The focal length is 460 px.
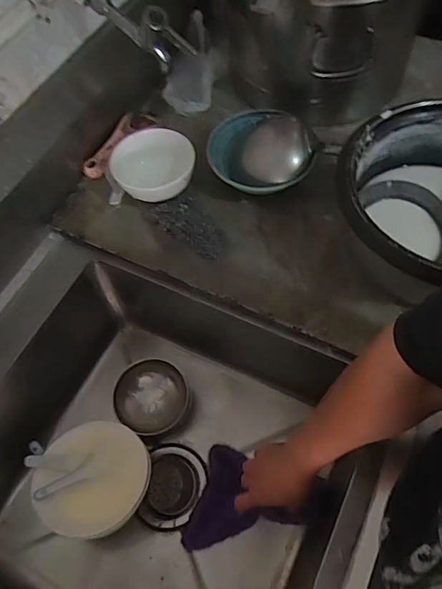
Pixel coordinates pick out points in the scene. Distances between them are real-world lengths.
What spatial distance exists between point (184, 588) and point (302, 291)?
1.383ft

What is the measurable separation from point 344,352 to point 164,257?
25.2cm

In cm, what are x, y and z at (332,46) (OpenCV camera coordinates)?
(14.4, -32.1, 60.1)

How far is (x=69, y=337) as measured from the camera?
674 mm

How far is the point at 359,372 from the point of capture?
399 millimetres

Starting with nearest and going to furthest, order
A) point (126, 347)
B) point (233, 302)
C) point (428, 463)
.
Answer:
1. point (428, 463)
2. point (233, 302)
3. point (126, 347)

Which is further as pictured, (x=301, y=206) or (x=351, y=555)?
(x=301, y=206)

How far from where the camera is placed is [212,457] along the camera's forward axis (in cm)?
68.9

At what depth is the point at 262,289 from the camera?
58.0cm

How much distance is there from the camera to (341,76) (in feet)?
2.086

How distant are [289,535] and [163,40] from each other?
0.662m

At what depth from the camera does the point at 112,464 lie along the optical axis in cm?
64.6

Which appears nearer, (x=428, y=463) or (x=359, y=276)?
(x=428, y=463)

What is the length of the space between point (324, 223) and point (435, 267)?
0.208 meters

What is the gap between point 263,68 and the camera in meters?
0.658

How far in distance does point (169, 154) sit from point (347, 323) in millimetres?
344

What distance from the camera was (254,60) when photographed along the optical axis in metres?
0.667

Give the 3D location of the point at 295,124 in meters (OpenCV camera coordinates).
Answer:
(0.099, -0.229, 0.622)

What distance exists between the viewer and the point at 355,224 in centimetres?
47.7

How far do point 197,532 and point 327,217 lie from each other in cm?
47.0

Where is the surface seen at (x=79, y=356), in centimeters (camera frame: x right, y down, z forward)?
(-21.0, 9.2, 68.9)

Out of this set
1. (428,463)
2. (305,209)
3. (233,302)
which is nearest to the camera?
(428,463)

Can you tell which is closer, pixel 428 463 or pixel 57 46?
pixel 428 463
